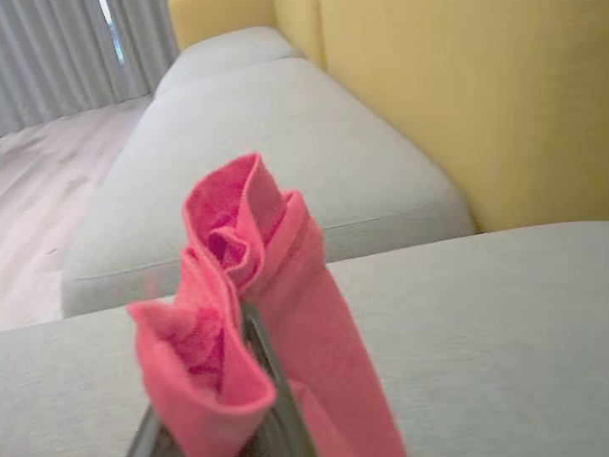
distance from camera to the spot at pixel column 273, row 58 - 147.0cm
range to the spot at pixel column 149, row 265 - 49.5cm
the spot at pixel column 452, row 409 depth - 23.7cm
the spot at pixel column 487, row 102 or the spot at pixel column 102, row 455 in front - the spot at pixel column 102, row 455
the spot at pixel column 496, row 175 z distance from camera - 54.9cm
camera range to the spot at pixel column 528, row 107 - 48.8cm
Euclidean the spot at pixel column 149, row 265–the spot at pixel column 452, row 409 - 38.2cm
